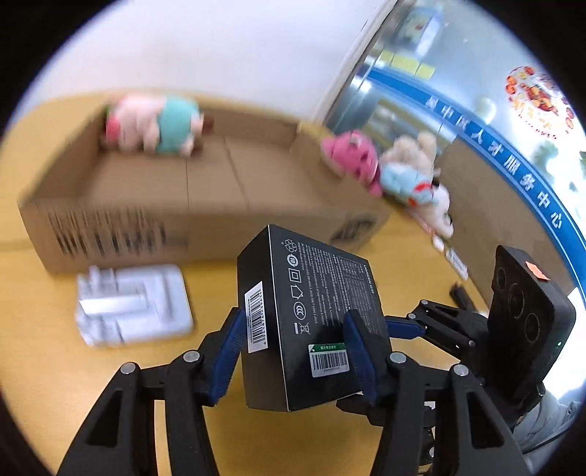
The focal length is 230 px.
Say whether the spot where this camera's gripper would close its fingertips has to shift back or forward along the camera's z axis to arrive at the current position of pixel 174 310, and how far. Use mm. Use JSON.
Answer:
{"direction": "forward", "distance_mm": 37}

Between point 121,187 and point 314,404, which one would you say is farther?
point 121,187

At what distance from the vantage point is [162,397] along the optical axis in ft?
0.189

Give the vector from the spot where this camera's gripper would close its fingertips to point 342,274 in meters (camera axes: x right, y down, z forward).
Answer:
(0.031, -0.021, 0.011)

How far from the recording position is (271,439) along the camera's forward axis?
0.456 feet

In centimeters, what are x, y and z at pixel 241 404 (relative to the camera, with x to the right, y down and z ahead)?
(-4.4, 12.5, 15.2)

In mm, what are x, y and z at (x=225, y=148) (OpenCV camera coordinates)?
(-139, -212, 405)

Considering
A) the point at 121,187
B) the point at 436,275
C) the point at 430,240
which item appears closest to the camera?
the point at 121,187

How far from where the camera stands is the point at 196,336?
0.175 meters

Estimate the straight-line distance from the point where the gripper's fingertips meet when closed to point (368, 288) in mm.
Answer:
59

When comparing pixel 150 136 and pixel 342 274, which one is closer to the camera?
pixel 342 274

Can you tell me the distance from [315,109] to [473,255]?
959 millimetres

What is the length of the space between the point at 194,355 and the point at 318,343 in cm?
5.8

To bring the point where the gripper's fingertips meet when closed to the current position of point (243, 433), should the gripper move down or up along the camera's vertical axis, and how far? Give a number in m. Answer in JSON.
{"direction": "down", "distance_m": 0.110}

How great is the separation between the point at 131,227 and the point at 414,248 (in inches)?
21.24

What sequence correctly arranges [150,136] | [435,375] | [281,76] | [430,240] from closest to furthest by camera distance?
[435,375] < [150,136] < [430,240] < [281,76]

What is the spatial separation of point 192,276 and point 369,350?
0.188 metres

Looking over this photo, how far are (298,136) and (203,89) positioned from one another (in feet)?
1.818

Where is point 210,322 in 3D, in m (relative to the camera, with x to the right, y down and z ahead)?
(-0.077, 0.064, 0.190)

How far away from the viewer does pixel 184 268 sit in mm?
212

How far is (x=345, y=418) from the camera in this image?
0.570 feet

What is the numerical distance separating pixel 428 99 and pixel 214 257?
949 millimetres

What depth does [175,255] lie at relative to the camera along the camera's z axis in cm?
19.0

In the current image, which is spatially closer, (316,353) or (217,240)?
(316,353)

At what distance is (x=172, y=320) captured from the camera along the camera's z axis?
163mm

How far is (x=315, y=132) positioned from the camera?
2.733ft

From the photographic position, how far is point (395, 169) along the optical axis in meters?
0.580
